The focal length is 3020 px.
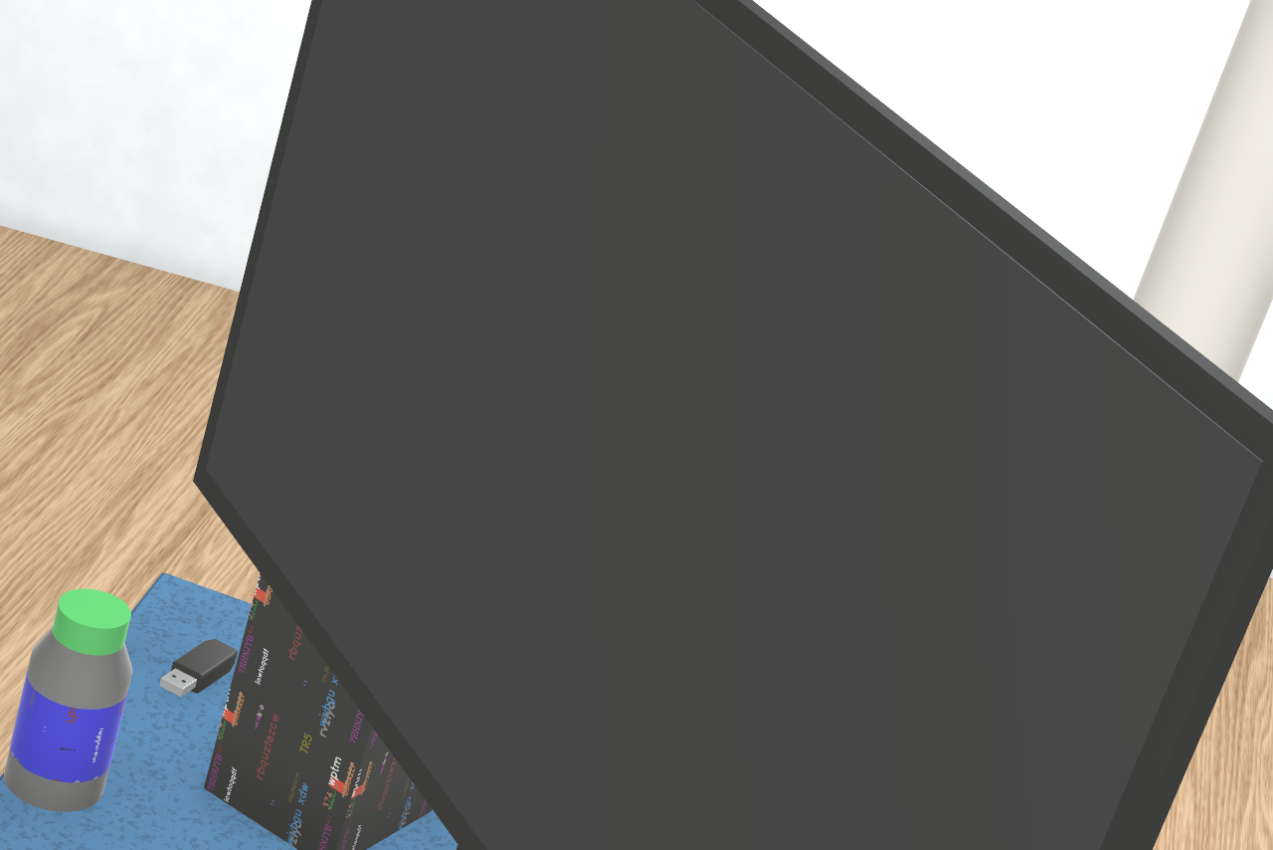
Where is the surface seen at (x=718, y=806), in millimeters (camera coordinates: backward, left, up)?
(-926, -25, -117)

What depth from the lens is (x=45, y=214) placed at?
381.2 centimetres

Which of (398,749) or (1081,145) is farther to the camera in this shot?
(1081,145)

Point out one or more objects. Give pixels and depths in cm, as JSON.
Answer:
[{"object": "plug", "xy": [199, 668], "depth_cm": 136.5}]

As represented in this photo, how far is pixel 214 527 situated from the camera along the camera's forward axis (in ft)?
10.818

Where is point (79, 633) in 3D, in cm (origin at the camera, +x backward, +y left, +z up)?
(-122.6, 22.6, -8.5)

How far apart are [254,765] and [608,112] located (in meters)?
0.421

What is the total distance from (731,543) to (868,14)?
110.15 inches

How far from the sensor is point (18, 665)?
2.951 metres

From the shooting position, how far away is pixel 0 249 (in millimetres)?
3761

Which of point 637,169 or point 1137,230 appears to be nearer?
point 637,169

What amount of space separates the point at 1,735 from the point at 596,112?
198.7 centimetres

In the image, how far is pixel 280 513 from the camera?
116.9 centimetres

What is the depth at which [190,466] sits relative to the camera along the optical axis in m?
3.404

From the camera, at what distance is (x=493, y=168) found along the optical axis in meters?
1.035

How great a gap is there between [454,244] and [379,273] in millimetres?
55

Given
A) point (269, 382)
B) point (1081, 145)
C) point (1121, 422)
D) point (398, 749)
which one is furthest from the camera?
point (1081, 145)

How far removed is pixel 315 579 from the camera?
1146mm
